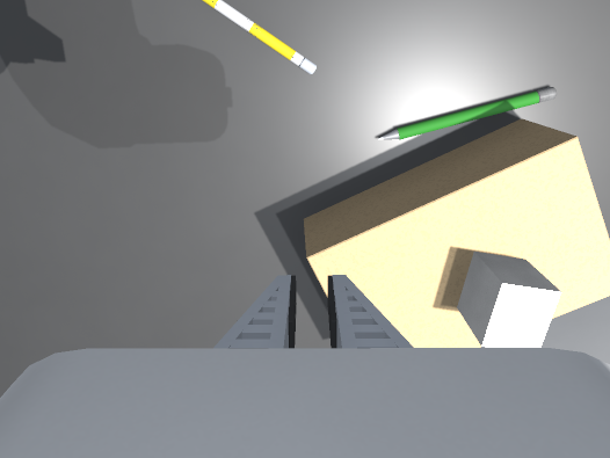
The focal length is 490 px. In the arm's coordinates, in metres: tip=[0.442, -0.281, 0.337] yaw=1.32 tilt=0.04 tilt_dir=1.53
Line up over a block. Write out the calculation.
Block: pixel (507, 302)
Spot straight below the gripper: (298, 138)
Gap right in the picture ≈ 0.117 m
Gap up in the picture ≈ -0.075 m
Picture right, in the arm's axes = (cos(yaw), sin(yaw)) = (cos(1.32), sin(1.32)) = (0.248, 0.969)
Picture up, in the arm's axes = (-sin(yaw), cos(yaw)) = (-0.969, 0.248)
Move = gap right · picture right + gap up · picture up = 0.117 · (0.248, 0.969) + (-0.075) · (-0.969, 0.248) = (0.102, 0.095) m
Target = tip + move = (0.442, -0.281) + (0.102, 0.095) = (0.544, -0.186) m
Length of the move = √(0.102² + 0.095²) = 0.139 m
Already lined up (within 0.02 m)? 0.139 ≥ 0.02, so no
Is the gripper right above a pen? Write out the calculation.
Pen: pixel (247, 24)
Spot straight below the gripper: (298, 138)
Gap right in the picture ≈ -0.034 m
Gap up in the picture ≈ 0.082 m
Picture right, in the arm's axes = (cos(yaw), sin(yaw)) = (cos(1.32), sin(1.32)) = (0.248, 0.969)
Picture up, in the arm's axes = (-sin(yaw), cos(yaw)) = (-0.969, 0.248)
Move = gap right · picture right + gap up · picture up = -0.034 · (0.248, 0.969) + 0.082 · (-0.969, 0.248) = (-0.088, -0.013) m
Target = tip + move = (0.442, -0.281) + (-0.088, -0.013) = (0.354, -0.294) m
Length of the move = √((-0.088)² + (-0.013)²) = 0.089 m
Lined up (within 0.02 m)? 0.089 ≥ 0.02, so no
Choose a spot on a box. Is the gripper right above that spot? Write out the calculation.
Box: pixel (460, 216)
Spot straight below the gripper: (298, 138)
Gap right in the picture ≈ 0.102 m
Gap up in the picture ≈ -0.039 m
Picture right, in the arm's axes = (cos(yaw), sin(yaw)) = (cos(1.32), sin(1.32)) = (0.248, 0.969)
Picture up, in the arm's axes = (-sin(yaw), cos(yaw)) = (-0.969, 0.248)
Move = gap right · picture right + gap up · picture up = 0.102 · (0.248, 0.969) + (-0.039) · (-0.969, 0.248) = (0.063, 0.089) m
Target = tip + move = (0.442, -0.281) + (0.063, 0.089) = (0.505, -0.192) m
Length of the move = √(0.063² + 0.089²) = 0.109 m
Lined up (within 0.02 m)? 0.109 ≥ 0.02, so no
